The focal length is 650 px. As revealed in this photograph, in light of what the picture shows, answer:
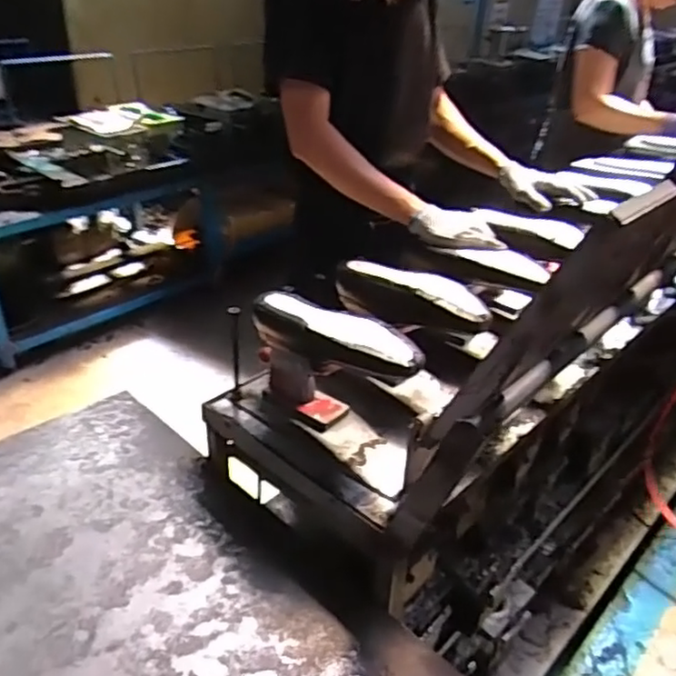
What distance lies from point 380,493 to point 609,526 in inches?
44.01

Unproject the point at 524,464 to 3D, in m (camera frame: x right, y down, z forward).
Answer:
(0.340, 0.231, 1.190)

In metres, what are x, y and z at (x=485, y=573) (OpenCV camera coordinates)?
(0.245, 0.392, 1.084)

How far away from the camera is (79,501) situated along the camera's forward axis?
984mm

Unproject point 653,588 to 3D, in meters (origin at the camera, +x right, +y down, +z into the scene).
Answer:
(0.870, 0.690, 1.800)

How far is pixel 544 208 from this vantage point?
4.481 feet

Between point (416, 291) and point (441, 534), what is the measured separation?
0.37 m

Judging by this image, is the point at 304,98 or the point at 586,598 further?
the point at 586,598

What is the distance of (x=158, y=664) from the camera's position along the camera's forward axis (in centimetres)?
76.8

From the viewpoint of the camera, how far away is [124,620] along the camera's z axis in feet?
2.68

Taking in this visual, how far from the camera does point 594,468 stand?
1495 mm

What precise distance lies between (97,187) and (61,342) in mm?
650

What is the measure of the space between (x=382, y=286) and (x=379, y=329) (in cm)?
17.5

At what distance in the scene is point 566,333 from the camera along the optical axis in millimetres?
791

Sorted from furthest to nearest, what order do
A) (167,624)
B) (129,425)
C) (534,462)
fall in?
(534,462), (129,425), (167,624)

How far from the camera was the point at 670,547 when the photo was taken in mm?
1875

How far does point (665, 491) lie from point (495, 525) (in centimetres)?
99.1

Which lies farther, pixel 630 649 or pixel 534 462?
pixel 630 649

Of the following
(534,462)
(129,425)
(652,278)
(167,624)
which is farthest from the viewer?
(534,462)

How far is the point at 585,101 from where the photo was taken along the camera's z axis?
177.9 cm

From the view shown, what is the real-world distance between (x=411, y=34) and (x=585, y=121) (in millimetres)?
749

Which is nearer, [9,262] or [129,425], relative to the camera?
[129,425]

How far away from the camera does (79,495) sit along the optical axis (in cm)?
99.4
